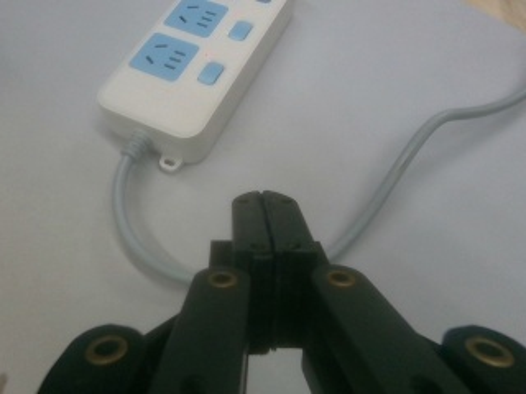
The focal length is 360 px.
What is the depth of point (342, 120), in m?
0.236
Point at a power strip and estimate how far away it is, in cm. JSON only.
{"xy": [173, 91], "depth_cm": 21.0}
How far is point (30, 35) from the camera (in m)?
0.270
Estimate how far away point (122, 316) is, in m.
0.183
